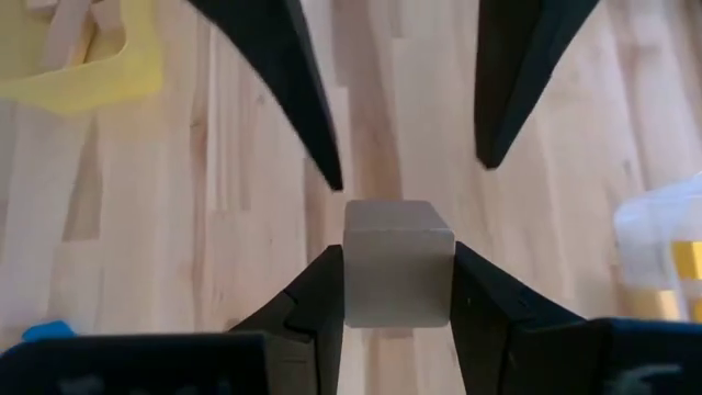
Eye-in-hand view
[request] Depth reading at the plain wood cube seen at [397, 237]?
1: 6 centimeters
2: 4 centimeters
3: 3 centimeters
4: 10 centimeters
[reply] 4
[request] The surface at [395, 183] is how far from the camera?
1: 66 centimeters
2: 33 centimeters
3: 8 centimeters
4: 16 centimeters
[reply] 2
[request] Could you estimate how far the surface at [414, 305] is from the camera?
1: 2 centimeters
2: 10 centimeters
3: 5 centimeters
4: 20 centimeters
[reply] 2
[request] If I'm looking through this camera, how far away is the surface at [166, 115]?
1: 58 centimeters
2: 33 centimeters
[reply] 2
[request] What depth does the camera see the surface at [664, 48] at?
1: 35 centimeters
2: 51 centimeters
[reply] 1
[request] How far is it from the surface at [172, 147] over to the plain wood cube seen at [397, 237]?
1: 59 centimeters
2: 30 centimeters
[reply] 2
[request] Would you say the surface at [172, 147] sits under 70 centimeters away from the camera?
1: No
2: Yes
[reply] 2
